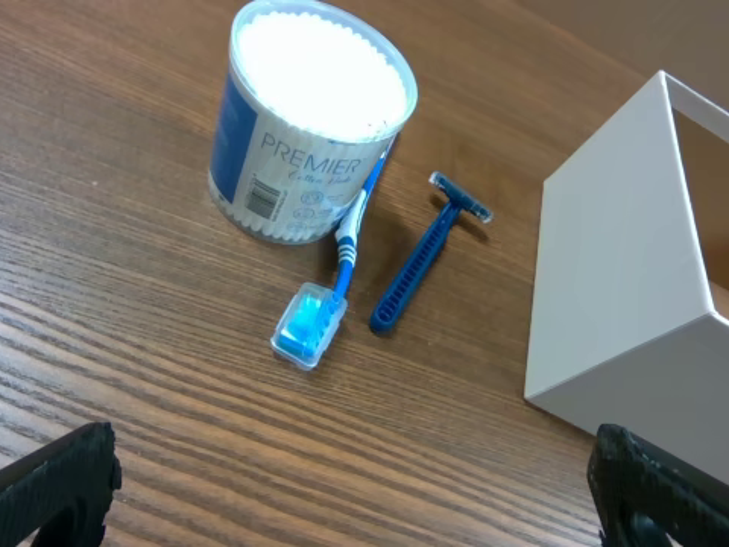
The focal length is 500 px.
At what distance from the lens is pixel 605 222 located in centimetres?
26.2

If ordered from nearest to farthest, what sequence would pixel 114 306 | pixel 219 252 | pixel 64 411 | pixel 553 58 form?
pixel 64 411 → pixel 114 306 → pixel 219 252 → pixel 553 58

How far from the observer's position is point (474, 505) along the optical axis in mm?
213

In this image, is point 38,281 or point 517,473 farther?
point 517,473

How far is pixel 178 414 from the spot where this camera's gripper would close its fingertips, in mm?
115

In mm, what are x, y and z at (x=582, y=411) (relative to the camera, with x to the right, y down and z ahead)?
(107, 68, 243)

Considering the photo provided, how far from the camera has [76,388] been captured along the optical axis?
17.6 centimetres

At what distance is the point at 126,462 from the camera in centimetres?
17.1

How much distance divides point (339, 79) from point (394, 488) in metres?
0.170

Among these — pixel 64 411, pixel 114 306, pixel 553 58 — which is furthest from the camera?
pixel 553 58

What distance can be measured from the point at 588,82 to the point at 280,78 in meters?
0.413

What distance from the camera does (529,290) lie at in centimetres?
29.7

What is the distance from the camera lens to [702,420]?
21.8 cm

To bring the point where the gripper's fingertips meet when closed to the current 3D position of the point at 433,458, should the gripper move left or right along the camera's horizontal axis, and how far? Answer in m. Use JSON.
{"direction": "right", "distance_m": 0.033}

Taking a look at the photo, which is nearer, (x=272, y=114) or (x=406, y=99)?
(x=272, y=114)

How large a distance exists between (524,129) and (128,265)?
31.6cm

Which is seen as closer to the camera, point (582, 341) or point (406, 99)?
point (406, 99)

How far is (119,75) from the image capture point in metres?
0.260

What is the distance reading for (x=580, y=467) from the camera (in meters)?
0.246

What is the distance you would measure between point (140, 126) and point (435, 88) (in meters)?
0.220

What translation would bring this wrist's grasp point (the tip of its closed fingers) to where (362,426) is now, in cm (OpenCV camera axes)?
(0.1, 3.2, 11.7)

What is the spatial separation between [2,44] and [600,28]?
554 millimetres

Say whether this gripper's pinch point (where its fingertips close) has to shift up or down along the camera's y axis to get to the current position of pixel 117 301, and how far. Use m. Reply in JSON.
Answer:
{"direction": "up", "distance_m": 0.023}

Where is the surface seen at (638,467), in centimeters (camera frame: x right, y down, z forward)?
(4.4, 3.1, 8.0)

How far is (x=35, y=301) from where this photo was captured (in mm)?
186

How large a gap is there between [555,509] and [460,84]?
1.013 ft

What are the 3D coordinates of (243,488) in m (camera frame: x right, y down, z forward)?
(-0.045, 0.080, 0.181)
